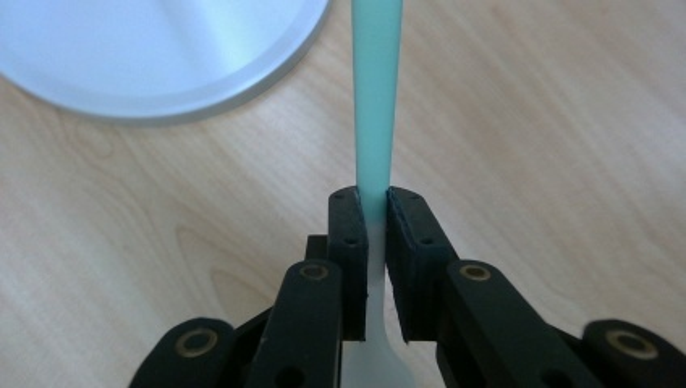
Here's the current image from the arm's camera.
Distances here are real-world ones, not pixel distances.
The distance from point (224, 70) to point (450, 231) is 0.149 meters.
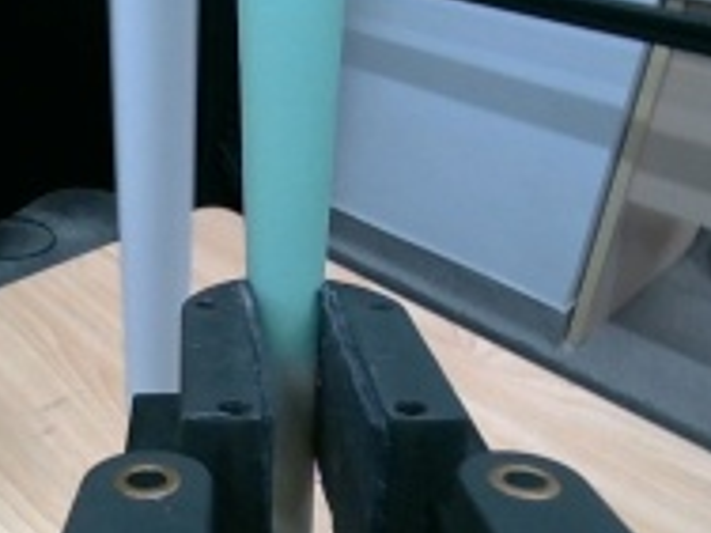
The distance from point (470, 296) to point (444, 504) is 1.798 meters.
